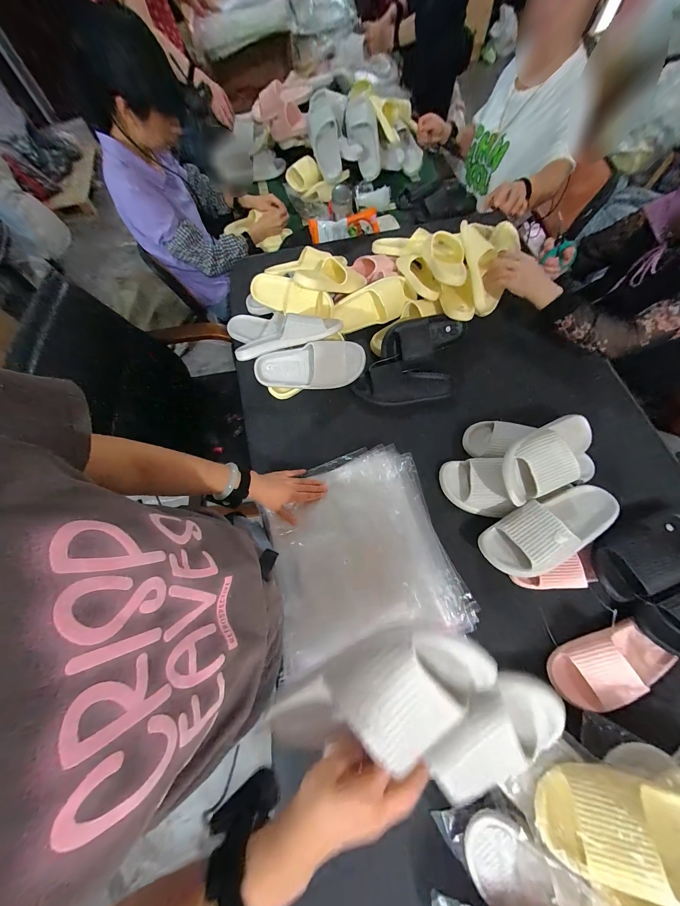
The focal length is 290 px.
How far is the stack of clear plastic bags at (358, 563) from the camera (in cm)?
60.0
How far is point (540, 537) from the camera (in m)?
0.524
